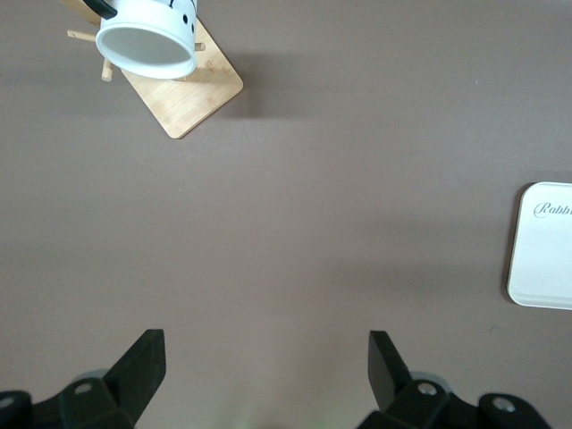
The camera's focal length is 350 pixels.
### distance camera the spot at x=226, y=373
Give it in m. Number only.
0.669

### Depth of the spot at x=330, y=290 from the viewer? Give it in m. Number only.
0.637

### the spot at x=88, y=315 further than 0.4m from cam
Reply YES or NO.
YES

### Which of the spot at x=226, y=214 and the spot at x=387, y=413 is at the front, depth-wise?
spot at x=387, y=413

